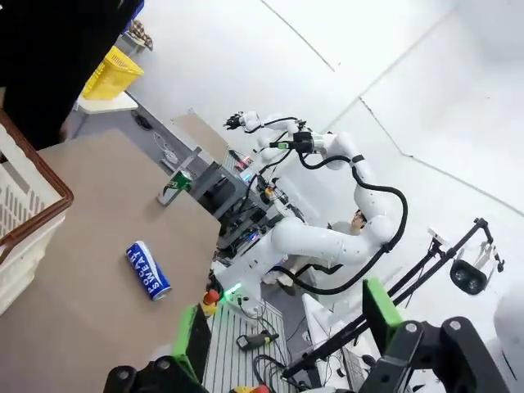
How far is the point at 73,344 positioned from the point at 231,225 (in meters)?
2.712

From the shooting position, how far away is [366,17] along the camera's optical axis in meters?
3.572

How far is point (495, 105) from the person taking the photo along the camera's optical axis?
9.734ft

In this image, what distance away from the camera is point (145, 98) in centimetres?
431.0

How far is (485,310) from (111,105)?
286.0cm

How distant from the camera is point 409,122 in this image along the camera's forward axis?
4.122 meters

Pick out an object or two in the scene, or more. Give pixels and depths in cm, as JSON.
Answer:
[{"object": "blue can", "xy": [148, 271], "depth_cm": 60.3}, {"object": "basket", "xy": [24, 197], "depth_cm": 32.7}, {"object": "green can", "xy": [178, 182], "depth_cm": 94.6}]

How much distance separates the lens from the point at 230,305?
3.472ft

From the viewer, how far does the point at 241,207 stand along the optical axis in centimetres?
295.9

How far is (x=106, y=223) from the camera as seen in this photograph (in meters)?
0.656

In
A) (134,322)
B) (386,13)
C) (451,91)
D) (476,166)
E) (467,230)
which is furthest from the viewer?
(451,91)

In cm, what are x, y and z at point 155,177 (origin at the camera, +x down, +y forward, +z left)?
(-9.2, 106.0, 40.3)

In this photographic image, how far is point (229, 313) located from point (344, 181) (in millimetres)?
3837

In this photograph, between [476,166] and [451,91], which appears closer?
[476,166]

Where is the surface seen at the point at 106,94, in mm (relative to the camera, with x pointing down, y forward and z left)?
(-484, 1150, 707)

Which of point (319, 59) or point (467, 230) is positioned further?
point (319, 59)

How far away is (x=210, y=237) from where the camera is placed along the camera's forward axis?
3.518ft

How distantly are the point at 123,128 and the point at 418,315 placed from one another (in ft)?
12.728
